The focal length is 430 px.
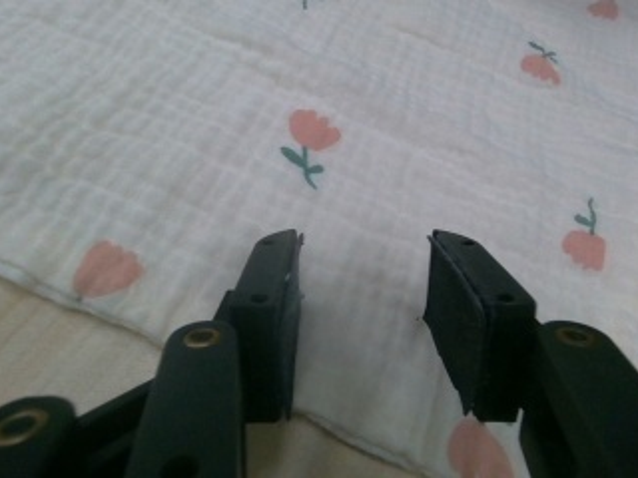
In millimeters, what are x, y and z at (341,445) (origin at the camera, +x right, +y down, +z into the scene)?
(5, 48, 101)

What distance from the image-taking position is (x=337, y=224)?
12.8cm

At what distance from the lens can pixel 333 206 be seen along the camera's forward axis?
0.130 m

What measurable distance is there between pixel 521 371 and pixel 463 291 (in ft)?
0.054

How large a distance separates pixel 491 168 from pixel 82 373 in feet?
0.449

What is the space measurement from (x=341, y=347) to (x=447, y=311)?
0.034 m

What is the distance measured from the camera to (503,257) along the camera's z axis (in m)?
0.134

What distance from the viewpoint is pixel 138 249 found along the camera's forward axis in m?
0.112

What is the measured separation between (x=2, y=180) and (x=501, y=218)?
0.478 feet

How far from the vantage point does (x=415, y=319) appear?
119 mm

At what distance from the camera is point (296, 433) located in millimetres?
100

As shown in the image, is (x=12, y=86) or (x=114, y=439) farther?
(x=12, y=86)

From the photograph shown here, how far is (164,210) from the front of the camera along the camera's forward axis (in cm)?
11.9

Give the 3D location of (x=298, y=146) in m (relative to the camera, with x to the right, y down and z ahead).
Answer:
(-0.007, -0.030, 0.138)

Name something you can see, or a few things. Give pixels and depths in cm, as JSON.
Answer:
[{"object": "cloth", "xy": [200, 128], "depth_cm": 13.4}]

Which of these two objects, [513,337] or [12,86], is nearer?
[513,337]

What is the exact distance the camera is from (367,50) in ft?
0.545

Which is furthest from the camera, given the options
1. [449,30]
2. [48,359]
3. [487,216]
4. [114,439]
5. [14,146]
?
[449,30]
